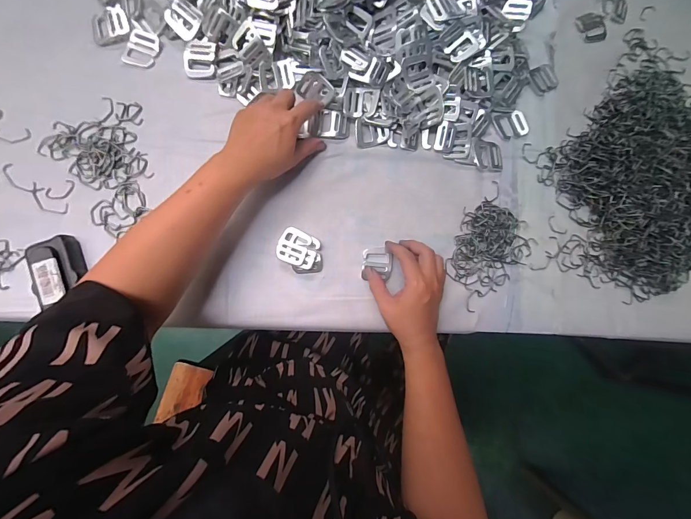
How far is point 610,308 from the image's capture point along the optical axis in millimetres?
451

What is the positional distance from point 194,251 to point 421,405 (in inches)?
11.64

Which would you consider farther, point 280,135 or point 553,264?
point 553,264

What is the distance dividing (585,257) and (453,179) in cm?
21.8

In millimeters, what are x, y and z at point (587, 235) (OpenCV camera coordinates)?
(345, -34, 455)

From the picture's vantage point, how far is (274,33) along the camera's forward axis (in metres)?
0.430

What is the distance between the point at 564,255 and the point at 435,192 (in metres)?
0.202

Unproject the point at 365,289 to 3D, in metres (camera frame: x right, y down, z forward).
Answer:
(0.027, 0.039, 0.419)

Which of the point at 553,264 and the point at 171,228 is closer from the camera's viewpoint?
the point at 171,228

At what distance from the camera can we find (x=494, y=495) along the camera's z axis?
1.265m

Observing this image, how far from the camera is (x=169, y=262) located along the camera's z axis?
32.8 centimetres

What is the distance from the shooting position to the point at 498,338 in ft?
3.856

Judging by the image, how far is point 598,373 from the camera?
4.392 feet

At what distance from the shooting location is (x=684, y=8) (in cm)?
52.1

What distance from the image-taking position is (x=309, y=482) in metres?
0.250

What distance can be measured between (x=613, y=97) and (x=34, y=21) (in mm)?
801

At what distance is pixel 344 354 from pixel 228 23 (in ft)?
1.614

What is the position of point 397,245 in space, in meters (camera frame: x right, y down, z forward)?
(0.065, -0.017, 0.408)

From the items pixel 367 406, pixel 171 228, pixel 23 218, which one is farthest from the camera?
pixel 367 406

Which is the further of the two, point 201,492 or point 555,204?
point 555,204

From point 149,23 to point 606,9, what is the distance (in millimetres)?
670

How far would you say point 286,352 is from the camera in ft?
1.526

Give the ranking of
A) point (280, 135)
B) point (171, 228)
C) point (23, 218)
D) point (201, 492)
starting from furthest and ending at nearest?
1. point (23, 218)
2. point (280, 135)
3. point (171, 228)
4. point (201, 492)
